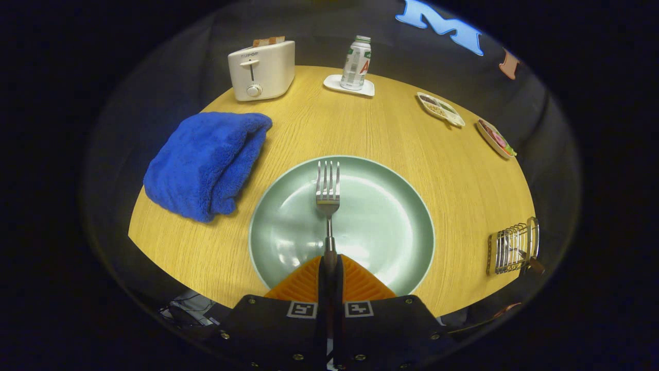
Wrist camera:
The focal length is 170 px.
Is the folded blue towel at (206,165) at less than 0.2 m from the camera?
yes
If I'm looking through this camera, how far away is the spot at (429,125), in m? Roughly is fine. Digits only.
0.34
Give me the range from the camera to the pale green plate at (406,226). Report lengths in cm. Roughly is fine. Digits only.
18
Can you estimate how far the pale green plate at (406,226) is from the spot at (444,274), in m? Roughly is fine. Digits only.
0.11
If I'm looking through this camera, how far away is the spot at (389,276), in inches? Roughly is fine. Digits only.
6
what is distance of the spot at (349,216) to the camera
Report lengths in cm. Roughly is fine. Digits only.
19
